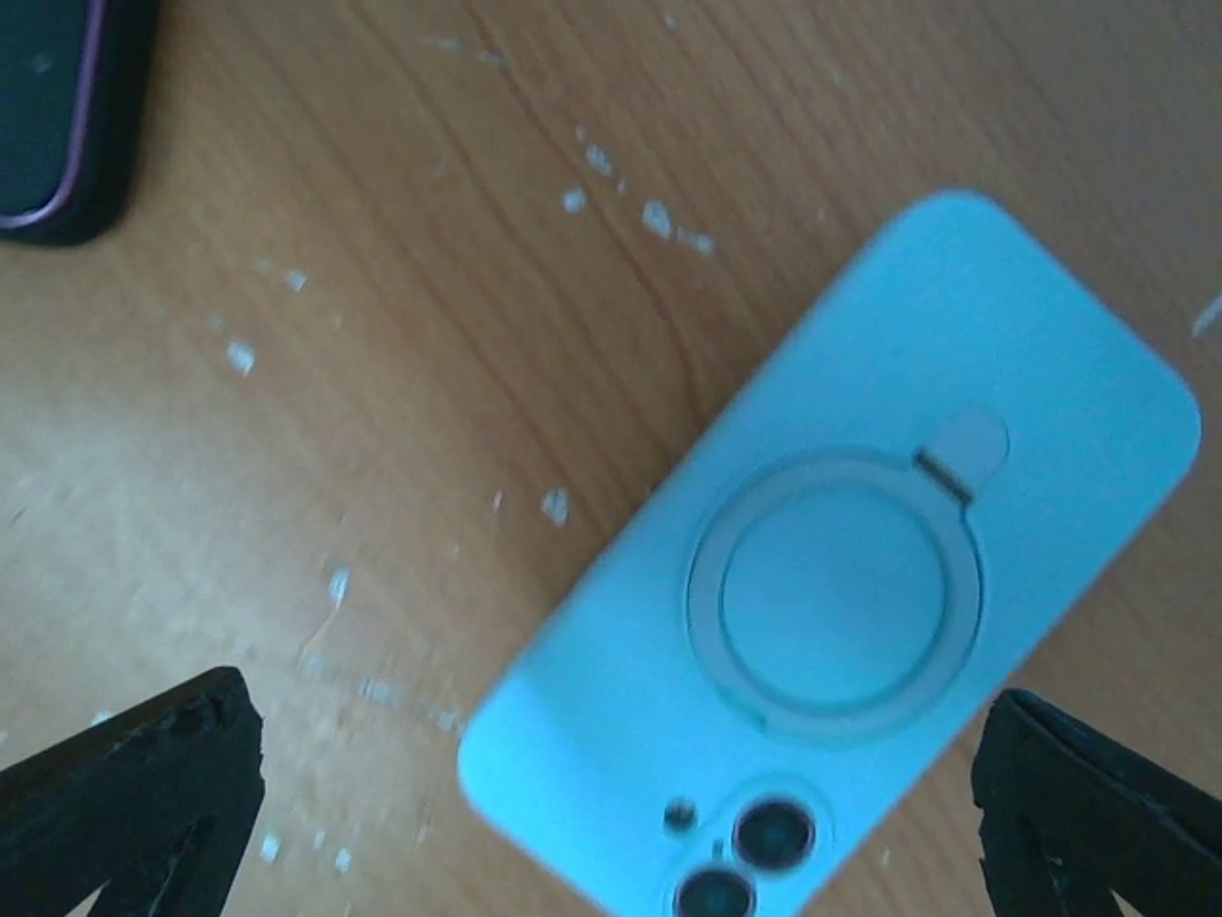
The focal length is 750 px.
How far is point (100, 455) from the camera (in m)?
0.144
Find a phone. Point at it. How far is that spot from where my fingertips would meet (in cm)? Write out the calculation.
Where the fingertips would meet: pixel (622, 709), depth ≈ 9.6 cm
Phone: pixel (961, 434), depth ≈ 13.9 cm
Ahead = object depth − fingertip depth = 13.9 − 9.6 = 4.3 cm
Right of the fingertips ≈ 6.4 cm
Down from the fingertips ≈ -3.6 cm
Total distance = √(ahead² + right² + down²) = √(4.3² + 6.4² + (-3.6)²) = 8.5 cm
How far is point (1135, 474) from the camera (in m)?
0.142
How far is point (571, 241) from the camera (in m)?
0.145
